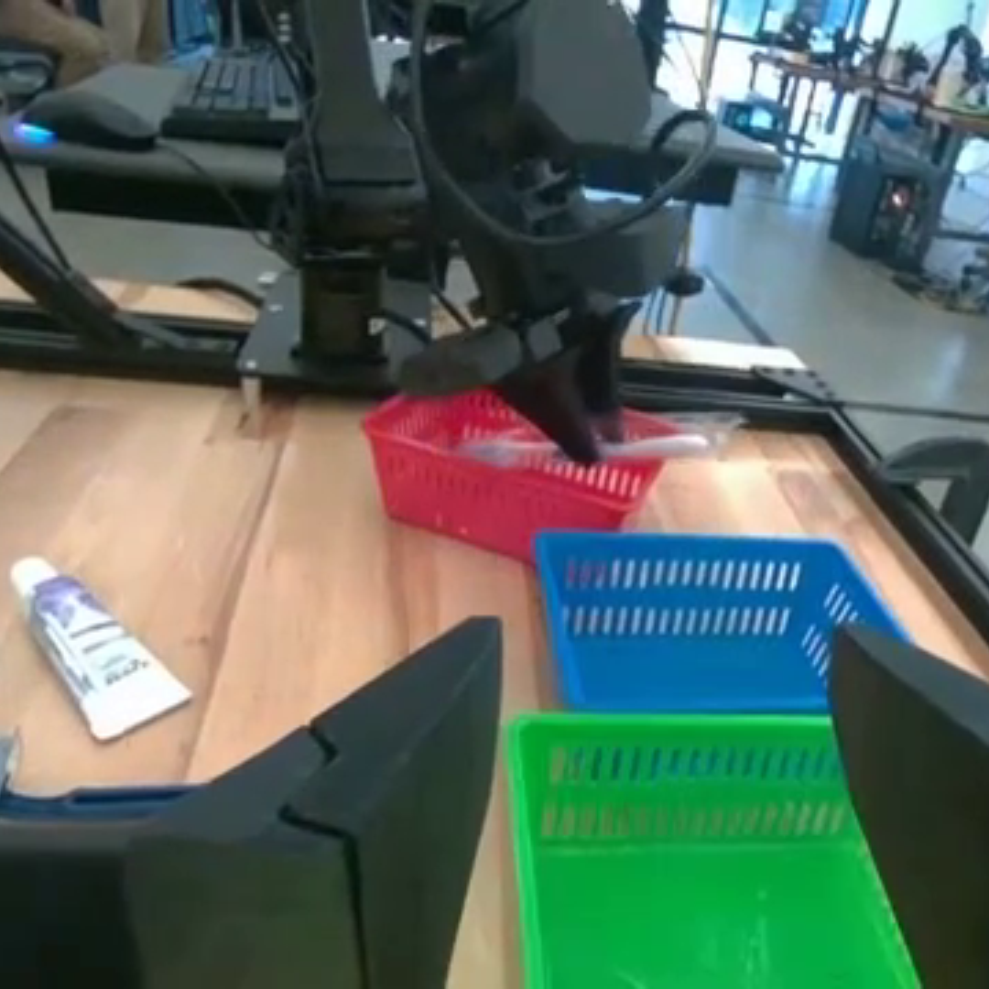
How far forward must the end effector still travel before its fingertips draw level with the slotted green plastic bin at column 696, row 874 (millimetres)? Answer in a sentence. In the gripper's forward direction, the gap from the tips to the slotted green plastic bin at column 696, row 874 measures 154 mm.
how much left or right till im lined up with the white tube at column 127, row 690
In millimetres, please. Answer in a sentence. To be in line with the white tube at column 127, row 690, the fingertips should slide 196 mm left.
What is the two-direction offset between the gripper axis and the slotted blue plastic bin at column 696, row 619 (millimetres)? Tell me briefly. Shift 36 mm right and 152 mm down.
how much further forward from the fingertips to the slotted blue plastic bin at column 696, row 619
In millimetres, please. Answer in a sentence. The fingertips would draw level with the slotted blue plastic bin at column 696, row 619 after a forward move of 292 mm.
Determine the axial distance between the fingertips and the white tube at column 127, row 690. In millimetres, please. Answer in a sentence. Only counting the approach direction, the white tube at column 127, row 690 is forward of the fingertip plane by 202 mm.
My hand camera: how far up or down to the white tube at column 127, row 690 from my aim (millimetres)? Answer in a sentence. In the wrist view, the vertical jog that puts the tool tip in line with the white tube at column 127, row 690 is 136 mm down.
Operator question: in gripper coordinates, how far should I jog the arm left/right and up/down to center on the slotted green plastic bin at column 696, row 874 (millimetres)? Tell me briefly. Move the gripper 24 mm right and 181 mm down.
